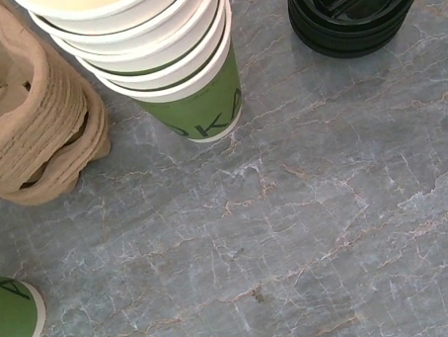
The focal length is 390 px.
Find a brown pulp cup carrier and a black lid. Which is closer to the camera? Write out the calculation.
Brown pulp cup carrier: at (14, 124), depth ~ 22.1 cm
Black lid: at (338, 22), depth ~ 26.1 cm
Depths: 22.1 < 26.1
Closer: brown pulp cup carrier
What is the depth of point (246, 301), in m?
0.292
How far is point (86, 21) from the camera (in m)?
0.154
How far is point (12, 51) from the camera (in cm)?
23.5
